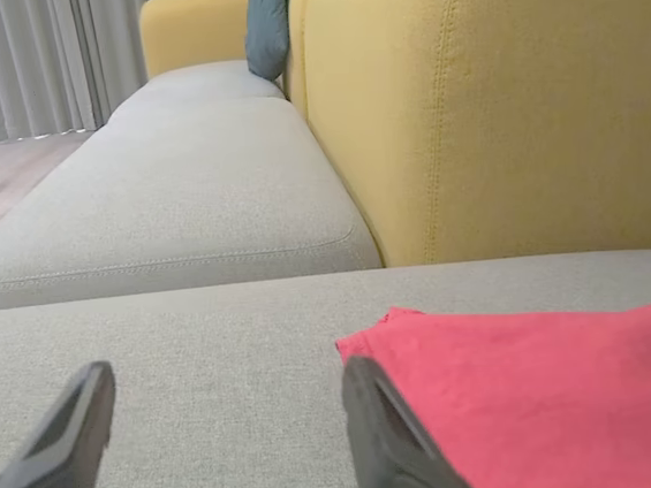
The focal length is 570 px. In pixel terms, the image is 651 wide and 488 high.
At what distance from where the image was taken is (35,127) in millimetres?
3618

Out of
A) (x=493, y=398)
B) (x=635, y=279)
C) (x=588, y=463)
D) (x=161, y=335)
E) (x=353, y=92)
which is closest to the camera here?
(x=588, y=463)

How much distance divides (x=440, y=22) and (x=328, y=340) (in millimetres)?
346

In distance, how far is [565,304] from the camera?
428 mm

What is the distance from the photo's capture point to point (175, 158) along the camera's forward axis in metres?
0.983

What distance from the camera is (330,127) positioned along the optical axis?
111.0cm

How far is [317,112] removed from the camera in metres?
1.325

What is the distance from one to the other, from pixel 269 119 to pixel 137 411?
1.047 meters

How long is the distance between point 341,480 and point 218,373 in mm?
117

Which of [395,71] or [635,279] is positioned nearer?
[635,279]

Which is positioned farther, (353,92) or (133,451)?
(353,92)

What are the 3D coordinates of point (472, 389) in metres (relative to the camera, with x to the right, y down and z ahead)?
(0.070, 0.071, 0.282)

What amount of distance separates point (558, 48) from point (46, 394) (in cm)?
52.4

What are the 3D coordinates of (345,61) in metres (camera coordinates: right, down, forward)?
(0.025, -0.282, 0.961)

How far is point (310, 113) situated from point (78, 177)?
2.113ft

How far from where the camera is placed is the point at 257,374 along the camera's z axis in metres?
0.344

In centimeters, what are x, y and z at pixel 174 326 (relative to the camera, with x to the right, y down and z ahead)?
(-11.3, 6.1, 41.4)

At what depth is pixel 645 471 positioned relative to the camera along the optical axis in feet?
0.796

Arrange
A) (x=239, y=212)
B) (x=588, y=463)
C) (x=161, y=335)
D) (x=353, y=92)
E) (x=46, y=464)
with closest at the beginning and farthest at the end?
(x=46, y=464), (x=588, y=463), (x=161, y=335), (x=239, y=212), (x=353, y=92)

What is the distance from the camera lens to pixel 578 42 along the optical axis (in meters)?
0.576

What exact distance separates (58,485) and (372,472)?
0.047m

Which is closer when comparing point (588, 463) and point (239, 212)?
point (588, 463)

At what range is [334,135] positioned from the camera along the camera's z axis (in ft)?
3.454
